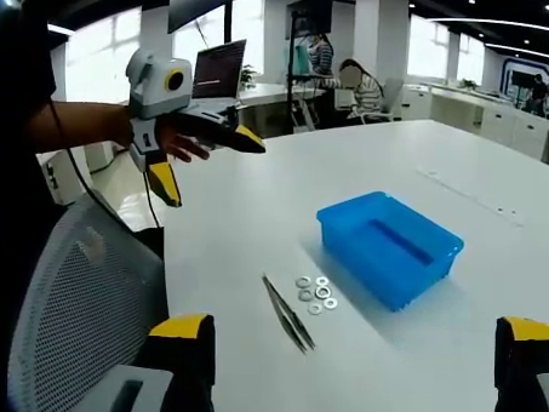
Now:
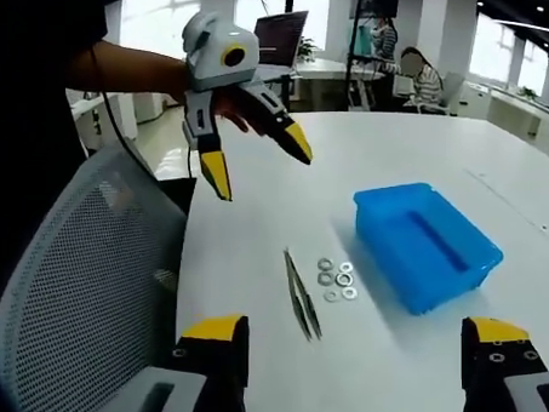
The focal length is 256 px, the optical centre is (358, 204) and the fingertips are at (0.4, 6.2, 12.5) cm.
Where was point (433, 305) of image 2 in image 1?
[409, 299]
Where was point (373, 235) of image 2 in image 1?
[341, 248]
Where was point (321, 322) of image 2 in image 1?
[311, 335]
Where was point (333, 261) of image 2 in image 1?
[309, 278]
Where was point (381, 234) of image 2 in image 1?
[348, 245]
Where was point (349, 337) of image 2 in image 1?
[338, 343]
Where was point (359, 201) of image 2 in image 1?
[322, 219]
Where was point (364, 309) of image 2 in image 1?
[346, 315]
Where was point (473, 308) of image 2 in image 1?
[445, 296]
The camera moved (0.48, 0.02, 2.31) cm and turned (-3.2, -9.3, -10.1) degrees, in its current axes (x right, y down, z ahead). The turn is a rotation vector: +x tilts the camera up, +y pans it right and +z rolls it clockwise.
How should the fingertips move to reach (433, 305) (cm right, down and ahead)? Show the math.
Match in image 1: (409, 299)
Lens distortion: too large to triangulate
Depth by eye ≈ 23.8 cm
Right of the camera ≈ 7.6 cm
Down from the camera ≈ 10.3 cm
From the fingertips = (right, down, depth) - fingertips = (7.6, 10.3, 23.8) - (0.4, 6.2, 12.5) = (7.2, 4.1, 11.3) cm
Would closing now pinch that exact spot? no
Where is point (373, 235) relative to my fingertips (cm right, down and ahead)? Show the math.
Match in image 1: (341, 248)
Lens distortion: small
Corrected for the turn = (341, 248) rotated by (3.2, 9.3, 10.1) degrees = (376, 233)
Disparity in x = 376 - 373 = 3 px, too small to triangulate
Depth by eye ≈ 29.6 cm
Right of the camera = (x - centre x) * depth / focal length = (373 - 358) * 29.6 / 256 = 1.7 cm
Down from the camera = (y - centre y) * depth / focal length = (235 - 204) * 29.6 / 256 = 3.6 cm
From the fingertips = (right, down, depth) - fingertips = (1.7, 3.6, 29.6) - (0.4, 6.2, 12.5) = (1.3, -2.6, 17.1) cm
Would closing now pinch that exact spot? no
